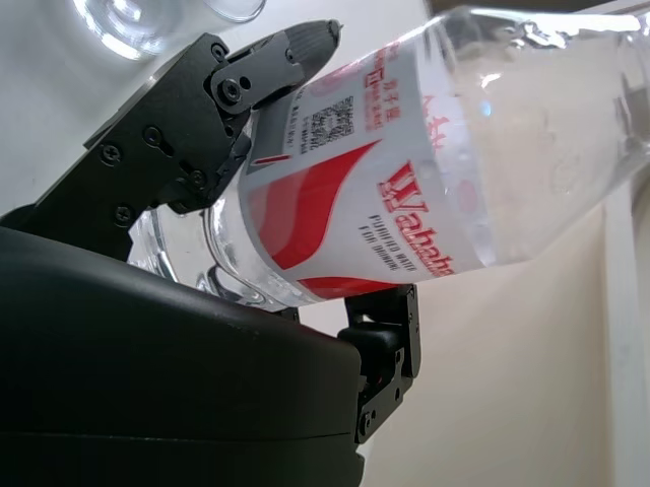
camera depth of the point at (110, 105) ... 9.5 inches
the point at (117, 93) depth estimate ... 9.6 inches
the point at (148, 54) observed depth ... 10.2 inches
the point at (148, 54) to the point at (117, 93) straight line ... 1.5 inches
